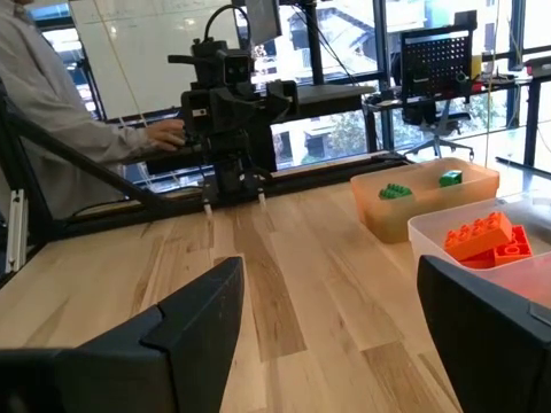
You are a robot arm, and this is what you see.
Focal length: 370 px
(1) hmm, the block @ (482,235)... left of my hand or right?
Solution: Right, I think.
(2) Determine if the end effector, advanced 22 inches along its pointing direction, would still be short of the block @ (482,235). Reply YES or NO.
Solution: NO.
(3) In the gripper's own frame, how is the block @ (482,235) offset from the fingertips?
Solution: Move the gripper 6.7 inches to the right, 3.9 inches down and 9.4 inches forward.
